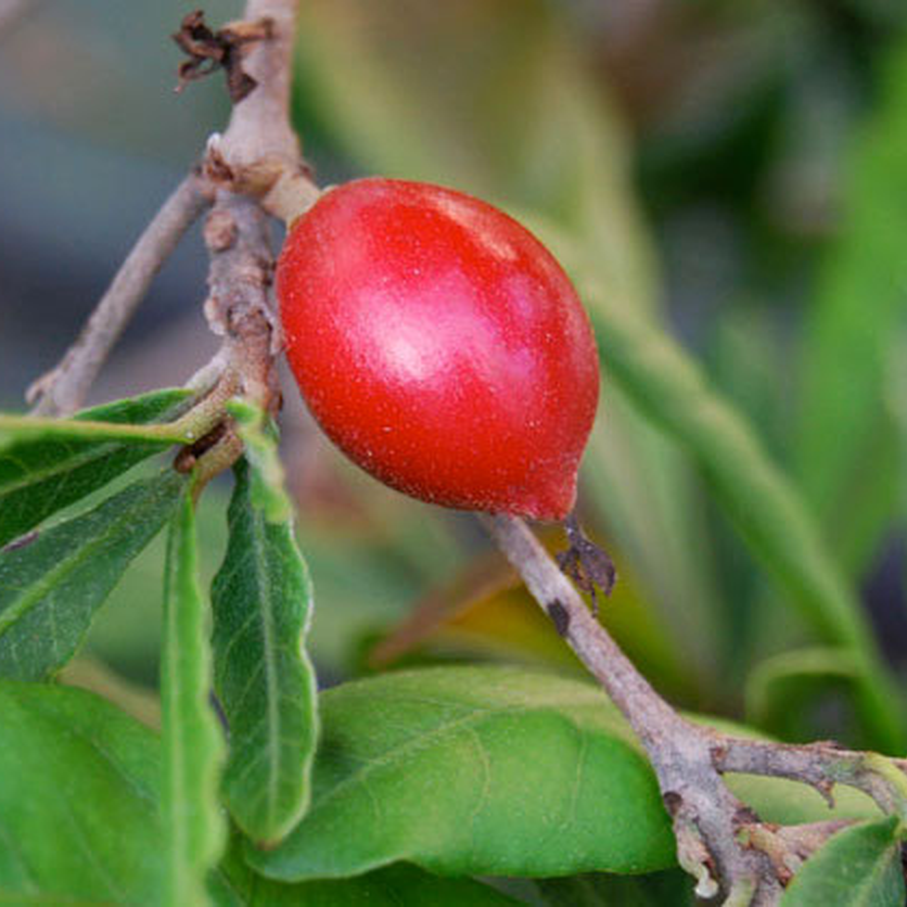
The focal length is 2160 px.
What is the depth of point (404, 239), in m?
0.125
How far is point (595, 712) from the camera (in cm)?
13.3
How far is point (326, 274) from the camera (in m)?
0.126
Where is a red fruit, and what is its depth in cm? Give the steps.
Location: (439, 346)
Edges: (317, 202), (573, 502)
Span in pixels = sqrt((573 - 317)**2 + (502 - 202)**2) = 394 px
True span ~ 2.3 cm
Distance from the camera = focal length * true span / span in pixels = 2160 * 2.3 / 394 = 12.6 cm
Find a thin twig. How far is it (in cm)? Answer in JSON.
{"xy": [717, 754], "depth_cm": 12.3}
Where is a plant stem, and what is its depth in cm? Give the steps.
Location: (120, 300)
Edges: (44, 415), (202, 179)
Span in pixels = sqrt((202 - 44)**2 + (415 - 179)**2) = 284 px
True span ~ 1.8 cm
Distance from the camera = focal length * true span / span in pixels = 2160 * 1.8 / 284 = 13.7 cm
